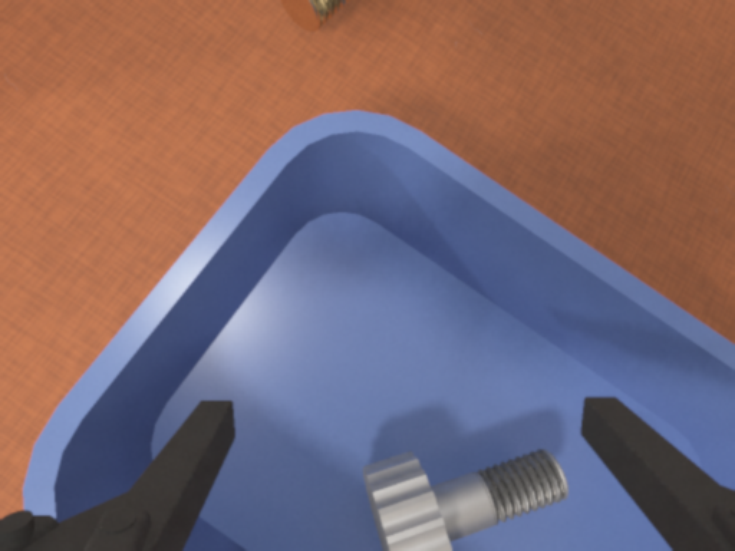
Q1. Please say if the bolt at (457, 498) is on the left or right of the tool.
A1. My answer: right.

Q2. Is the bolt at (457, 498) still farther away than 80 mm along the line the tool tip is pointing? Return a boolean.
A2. False

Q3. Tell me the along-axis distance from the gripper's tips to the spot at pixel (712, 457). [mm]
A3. 84 mm from the fingertips.

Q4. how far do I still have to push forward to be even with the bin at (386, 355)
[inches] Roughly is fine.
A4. Roughly 4 in ahead of the tips.

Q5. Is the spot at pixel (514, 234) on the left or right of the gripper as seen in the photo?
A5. That's right.

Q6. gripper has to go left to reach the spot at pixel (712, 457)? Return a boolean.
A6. False

